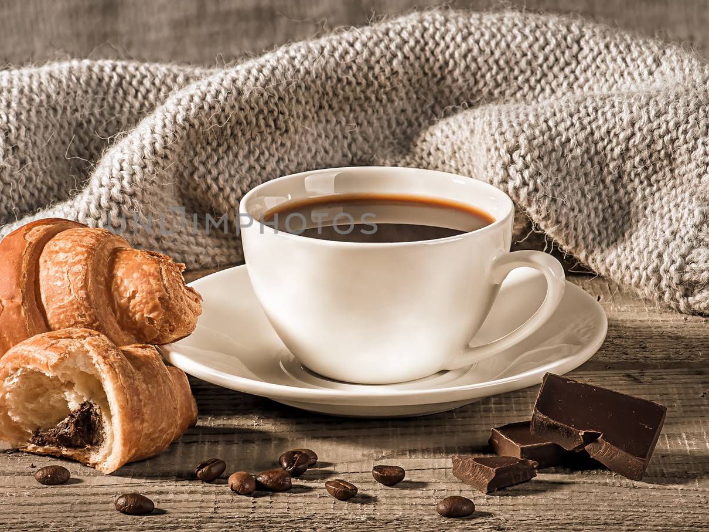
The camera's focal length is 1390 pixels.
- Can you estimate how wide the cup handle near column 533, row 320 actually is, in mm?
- About 26 millimetres, judging by the image.
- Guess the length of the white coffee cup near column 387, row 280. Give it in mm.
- I'd put the white coffee cup near column 387, row 280 at 109 millimetres.
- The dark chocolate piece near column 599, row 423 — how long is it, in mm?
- Somewhere around 41 millimetres.
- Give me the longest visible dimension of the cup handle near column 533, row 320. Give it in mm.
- I'd put the cup handle near column 533, row 320 at 52 millimetres.
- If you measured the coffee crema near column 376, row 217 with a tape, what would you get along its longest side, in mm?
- About 86 millimetres.
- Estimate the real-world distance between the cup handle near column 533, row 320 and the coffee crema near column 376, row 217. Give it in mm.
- approx 74 millimetres
